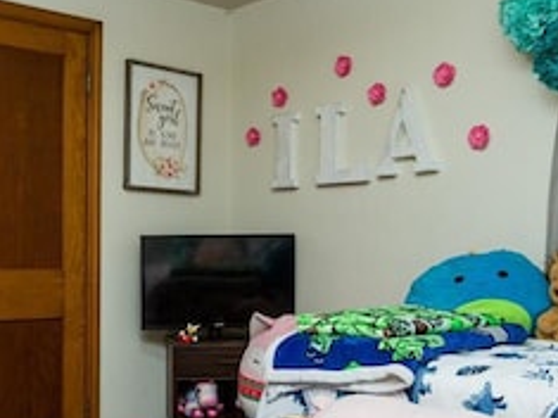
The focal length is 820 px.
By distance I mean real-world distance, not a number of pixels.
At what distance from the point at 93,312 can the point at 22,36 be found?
1.33 m

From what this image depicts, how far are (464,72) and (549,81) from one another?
476mm

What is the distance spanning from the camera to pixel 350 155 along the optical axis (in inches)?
156

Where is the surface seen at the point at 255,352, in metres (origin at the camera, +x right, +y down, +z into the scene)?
(-0.10, 0.58, 3.32)

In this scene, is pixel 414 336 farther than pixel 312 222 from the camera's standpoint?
No

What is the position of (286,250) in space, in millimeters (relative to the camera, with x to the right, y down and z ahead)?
(21, 207, 4060)

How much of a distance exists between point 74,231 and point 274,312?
1.05 meters

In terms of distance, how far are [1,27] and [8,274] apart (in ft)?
3.66

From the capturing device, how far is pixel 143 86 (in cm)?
417

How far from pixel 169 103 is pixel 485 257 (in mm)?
1836

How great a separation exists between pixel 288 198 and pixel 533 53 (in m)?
1.45

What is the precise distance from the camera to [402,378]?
252 centimetres

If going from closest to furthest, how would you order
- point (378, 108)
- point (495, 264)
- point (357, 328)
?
1. point (357, 328)
2. point (495, 264)
3. point (378, 108)

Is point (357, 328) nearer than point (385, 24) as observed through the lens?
Yes

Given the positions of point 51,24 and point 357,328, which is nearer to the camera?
point 357,328

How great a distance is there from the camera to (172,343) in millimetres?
3715

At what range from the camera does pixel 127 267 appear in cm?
405

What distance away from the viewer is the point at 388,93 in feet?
12.5

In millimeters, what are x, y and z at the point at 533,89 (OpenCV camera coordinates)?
(936, -444, 3354)

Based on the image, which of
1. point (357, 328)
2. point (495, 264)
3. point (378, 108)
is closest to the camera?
point (357, 328)

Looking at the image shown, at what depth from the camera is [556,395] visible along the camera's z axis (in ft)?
7.29

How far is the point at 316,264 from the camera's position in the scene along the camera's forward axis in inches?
160

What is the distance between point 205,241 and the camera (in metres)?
3.95
